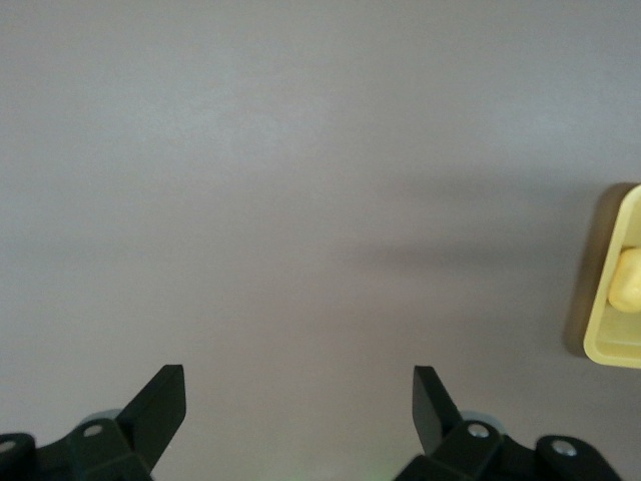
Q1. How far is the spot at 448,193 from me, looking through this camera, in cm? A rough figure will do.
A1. Estimated at 53 cm.

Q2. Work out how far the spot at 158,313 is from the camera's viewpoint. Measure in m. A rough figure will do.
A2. I'd say 0.62 m.

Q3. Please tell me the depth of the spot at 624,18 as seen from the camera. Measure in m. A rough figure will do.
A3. 0.47 m, roughly.

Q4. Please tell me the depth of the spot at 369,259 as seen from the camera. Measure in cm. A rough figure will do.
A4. 57 cm.

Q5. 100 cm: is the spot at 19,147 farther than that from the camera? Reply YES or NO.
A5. NO.

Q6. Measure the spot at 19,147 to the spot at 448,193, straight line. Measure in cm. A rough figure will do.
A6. I get 63 cm.

